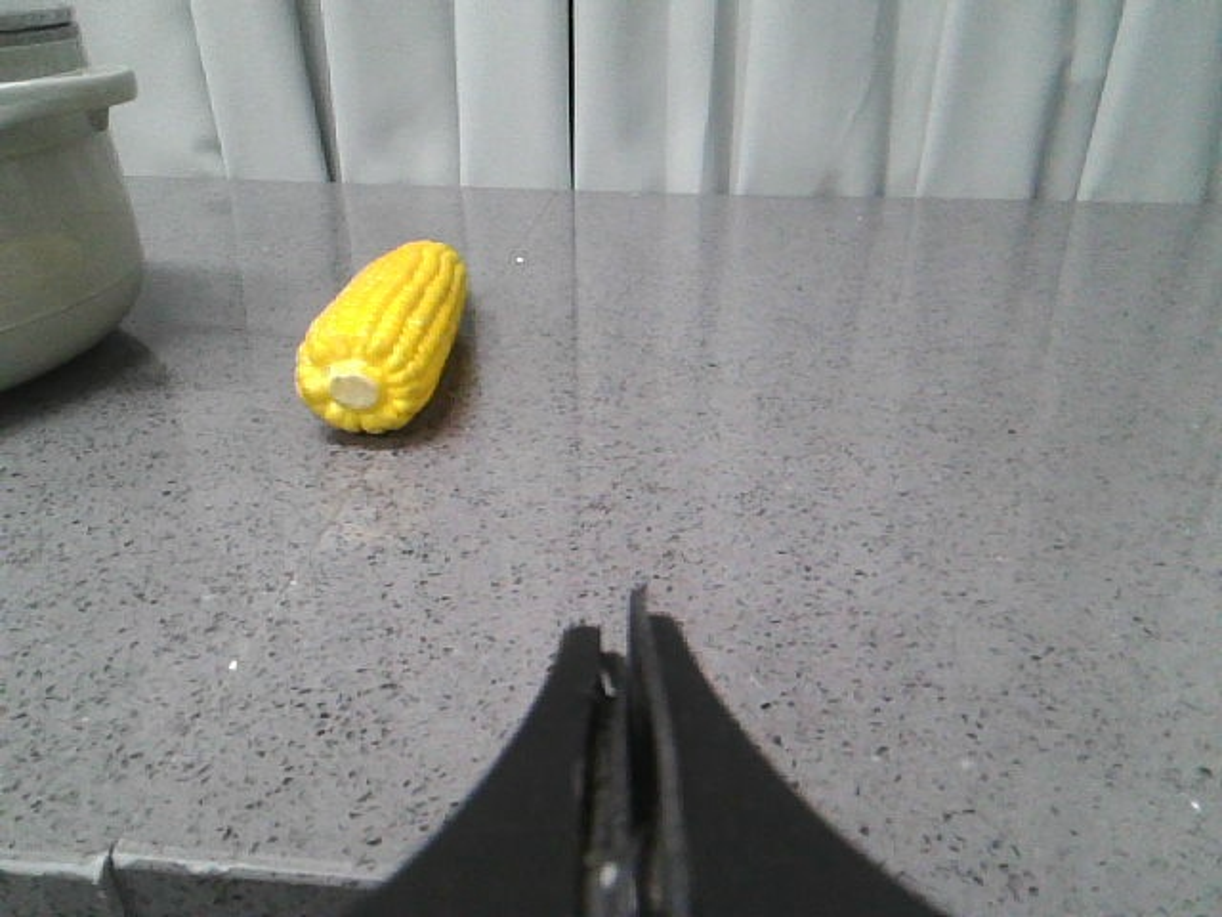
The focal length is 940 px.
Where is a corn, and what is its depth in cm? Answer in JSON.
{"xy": [375, 348], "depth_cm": 33.4}
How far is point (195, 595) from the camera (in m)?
0.27
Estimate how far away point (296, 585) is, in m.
0.27
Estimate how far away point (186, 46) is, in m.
0.73
